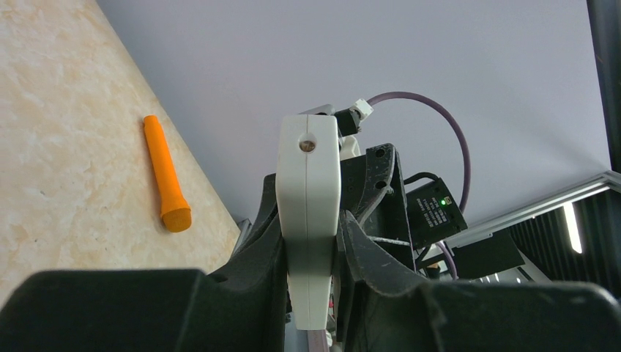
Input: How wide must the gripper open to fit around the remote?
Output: 1.9 centimeters
